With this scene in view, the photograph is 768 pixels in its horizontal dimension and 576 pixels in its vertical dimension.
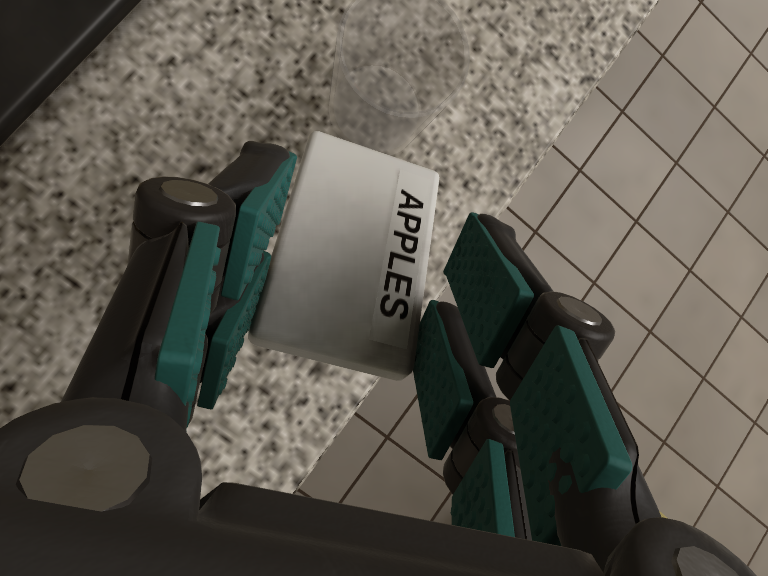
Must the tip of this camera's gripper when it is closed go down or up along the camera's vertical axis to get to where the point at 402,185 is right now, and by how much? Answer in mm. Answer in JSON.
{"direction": "up", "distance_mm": 37}

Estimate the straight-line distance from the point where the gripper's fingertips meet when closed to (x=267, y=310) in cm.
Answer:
2.9

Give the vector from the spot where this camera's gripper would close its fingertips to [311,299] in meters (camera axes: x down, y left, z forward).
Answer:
(0.003, 0.015, 0.015)

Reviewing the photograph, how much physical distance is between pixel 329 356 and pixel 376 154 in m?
0.077

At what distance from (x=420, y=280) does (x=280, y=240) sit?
0.151 ft

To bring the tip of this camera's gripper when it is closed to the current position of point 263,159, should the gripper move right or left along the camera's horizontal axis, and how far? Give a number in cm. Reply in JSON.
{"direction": "left", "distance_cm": 2.1}

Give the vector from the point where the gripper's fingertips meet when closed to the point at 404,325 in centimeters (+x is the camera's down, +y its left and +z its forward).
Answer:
(1.1, -1.3, 2.0)

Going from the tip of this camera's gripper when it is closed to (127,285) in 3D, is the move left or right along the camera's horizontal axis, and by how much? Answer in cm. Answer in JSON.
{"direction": "left", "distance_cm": 2.8}

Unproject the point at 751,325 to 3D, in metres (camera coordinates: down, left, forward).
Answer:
(0.100, -0.983, 1.306)

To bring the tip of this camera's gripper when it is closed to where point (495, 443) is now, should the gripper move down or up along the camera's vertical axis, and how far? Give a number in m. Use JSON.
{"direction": "down", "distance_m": 0.032}

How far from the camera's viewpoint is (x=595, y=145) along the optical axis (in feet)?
4.020

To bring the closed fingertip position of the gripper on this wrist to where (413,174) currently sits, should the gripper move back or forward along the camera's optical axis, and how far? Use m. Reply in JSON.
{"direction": "forward", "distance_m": 0.046}

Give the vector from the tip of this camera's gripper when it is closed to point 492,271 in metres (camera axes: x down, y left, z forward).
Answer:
(-0.004, -0.032, -0.017)

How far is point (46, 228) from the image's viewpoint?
0.824 feet

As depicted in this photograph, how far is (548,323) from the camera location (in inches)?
3.65

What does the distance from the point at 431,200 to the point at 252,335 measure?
0.079 meters

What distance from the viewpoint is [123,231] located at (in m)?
0.258

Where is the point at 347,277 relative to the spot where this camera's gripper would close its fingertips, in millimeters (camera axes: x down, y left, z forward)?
(-4, 4, 22)

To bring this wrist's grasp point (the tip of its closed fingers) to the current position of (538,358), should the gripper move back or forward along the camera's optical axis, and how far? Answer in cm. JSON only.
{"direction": "back", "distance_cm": 3.7}

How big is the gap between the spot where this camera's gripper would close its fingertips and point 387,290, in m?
0.025
